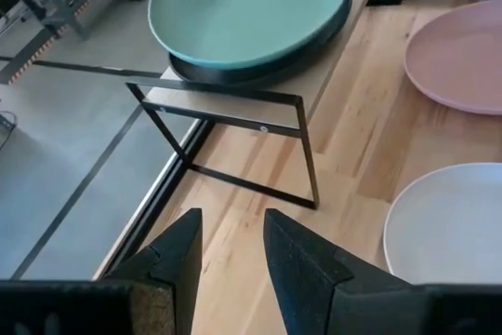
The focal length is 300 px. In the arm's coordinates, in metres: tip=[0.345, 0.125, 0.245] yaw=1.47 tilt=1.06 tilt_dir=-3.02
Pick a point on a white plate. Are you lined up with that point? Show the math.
White plate: at (443, 237)
Where the gripper would land if lowered vertically: below the picture
Gap right in the picture ≈ 0.142 m
Gap up in the picture ≈ 0.080 m
Picture right, in the arm's axes = (cos(yaw), sin(yaw)) = (cos(1.47), sin(1.47)) = (0.101, 0.995)
Picture up, in the arm's axes = (-sin(yaw), cos(yaw)) = (-0.995, 0.101)
Move = gap right × picture right + gap up × picture up = 0.142 × (0.101, 0.995) + 0.080 × (-0.995, 0.101) = (-0.065, 0.149) m
Goal = tip + move = (0.345, 0.125) + (-0.065, 0.149) = (0.280, 0.274) m
Length of the move = √((-0.065)² + 0.149²) = 0.163 m
Lined up (within 0.02 m)? 0.163 ≥ 0.02, so no
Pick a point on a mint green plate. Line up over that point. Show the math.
Mint green plate: at (222, 33)
Where the gripper would land if lowered vertically: below the picture
Gap right in the picture ≈ -0.019 m
Gap up in the picture ≈ 0.252 m
Picture right, in the arm's axes = (cos(yaw), sin(yaw)) = (cos(1.47), sin(1.47)) = (0.101, 0.995)
Picture up, in the arm's axes = (-sin(yaw), cos(yaw)) = (-0.995, 0.101)
Move = gap right × picture right + gap up × picture up = -0.019 × (0.101, 0.995) + 0.252 × (-0.995, 0.101) = (-0.253, 0.007) m
Goal = tip + move = (0.345, 0.125) + (-0.253, 0.007) = (0.092, 0.132) m
Length of the move = √((-0.253)² + 0.007²) = 0.253 m
Lined up before moving (within 0.02 m)? 0.253 ≥ 0.02, so no
